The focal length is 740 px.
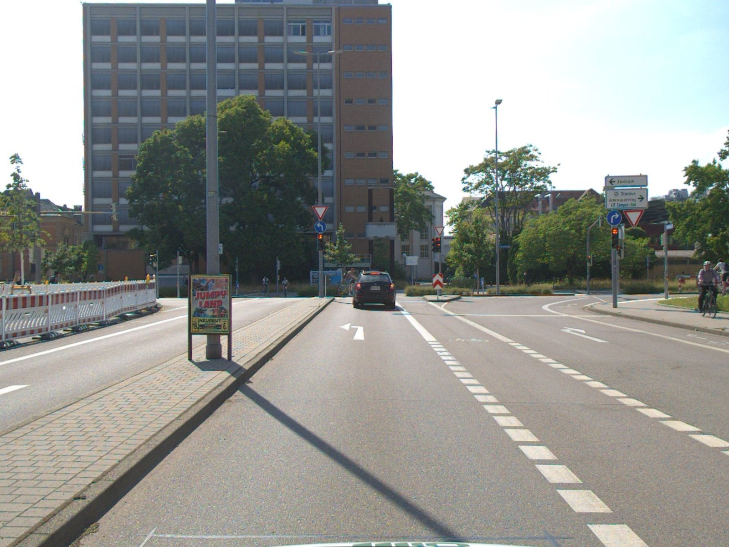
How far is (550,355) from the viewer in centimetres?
1377

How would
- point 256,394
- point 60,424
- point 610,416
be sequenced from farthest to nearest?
point 256,394
point 610,416
point 60,424

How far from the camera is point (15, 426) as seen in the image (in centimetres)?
708

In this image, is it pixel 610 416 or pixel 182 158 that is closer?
pixel 610 416

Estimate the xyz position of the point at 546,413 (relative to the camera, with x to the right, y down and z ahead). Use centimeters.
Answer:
(201, 147, 811)

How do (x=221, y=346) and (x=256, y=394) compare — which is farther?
(x=221, y=346)

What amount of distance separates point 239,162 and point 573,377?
221 ft

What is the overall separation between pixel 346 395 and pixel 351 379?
123 cm

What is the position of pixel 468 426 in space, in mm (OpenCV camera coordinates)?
(1034, 1452, 7299)

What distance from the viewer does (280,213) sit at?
3088 inches

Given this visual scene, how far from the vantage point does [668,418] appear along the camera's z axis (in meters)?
7.92

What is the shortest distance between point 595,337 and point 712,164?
62.0m

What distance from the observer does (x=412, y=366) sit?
11977mm

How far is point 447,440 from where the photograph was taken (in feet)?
22.1

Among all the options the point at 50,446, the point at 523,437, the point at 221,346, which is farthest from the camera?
the point at 221,346

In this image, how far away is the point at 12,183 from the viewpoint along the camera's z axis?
92.8 feet

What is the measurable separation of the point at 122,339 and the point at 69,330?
12.9 ft

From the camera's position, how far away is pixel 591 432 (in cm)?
713

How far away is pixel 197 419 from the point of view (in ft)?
23.5

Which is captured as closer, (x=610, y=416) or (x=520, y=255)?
(x=610, y=416)

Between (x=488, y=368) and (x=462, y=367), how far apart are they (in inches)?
16.7

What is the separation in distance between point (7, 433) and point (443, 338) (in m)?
11.9

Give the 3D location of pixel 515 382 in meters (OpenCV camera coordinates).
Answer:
(2.14, 1.47, 10.43)
